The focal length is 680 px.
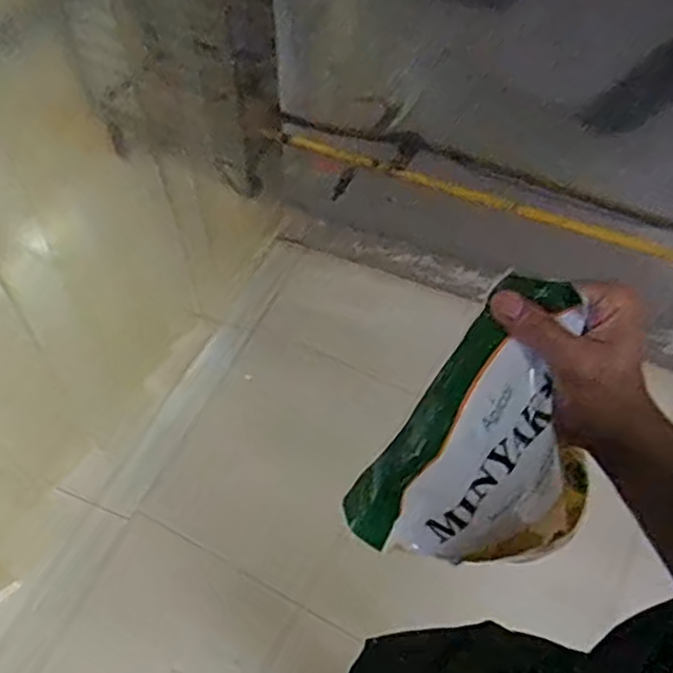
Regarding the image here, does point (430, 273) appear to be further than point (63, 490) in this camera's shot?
Yes

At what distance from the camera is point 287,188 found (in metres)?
2.130

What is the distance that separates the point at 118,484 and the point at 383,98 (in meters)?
1.206

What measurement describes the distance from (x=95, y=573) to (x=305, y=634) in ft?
1.674

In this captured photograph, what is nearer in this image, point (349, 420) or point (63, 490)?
point (63, 490)

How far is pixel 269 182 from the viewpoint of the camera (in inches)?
84.35

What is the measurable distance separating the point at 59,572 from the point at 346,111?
138.0 centimetres

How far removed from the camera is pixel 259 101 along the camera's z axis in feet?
6.484

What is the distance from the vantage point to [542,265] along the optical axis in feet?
6.597

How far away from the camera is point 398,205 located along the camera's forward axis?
2.022 meters

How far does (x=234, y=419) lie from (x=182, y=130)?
3.257 feet

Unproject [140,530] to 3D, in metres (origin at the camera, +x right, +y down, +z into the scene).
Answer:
(-0.469, 0.465, 1.635)

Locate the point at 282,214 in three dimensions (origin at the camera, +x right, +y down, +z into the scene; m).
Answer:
(-0.172, -0.391, 2.179)

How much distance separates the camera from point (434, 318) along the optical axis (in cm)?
200.7

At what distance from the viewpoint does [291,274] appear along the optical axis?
2130 millimetres

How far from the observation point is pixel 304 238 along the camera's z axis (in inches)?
88.25

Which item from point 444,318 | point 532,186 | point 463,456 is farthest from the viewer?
point 444,318

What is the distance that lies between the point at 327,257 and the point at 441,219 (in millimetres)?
394

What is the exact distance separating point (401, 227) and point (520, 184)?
1.399 ft

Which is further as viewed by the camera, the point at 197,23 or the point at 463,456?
the point at 197,23

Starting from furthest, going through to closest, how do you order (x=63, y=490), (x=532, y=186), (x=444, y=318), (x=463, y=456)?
1. (x=444, y=318)
2. (x=532, y=186)
3. (x=63, y=490)
4. (x=463, y=456)

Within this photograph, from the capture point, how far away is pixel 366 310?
1.987 metres

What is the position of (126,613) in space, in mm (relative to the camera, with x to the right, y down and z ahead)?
(-482, 637, 1569)
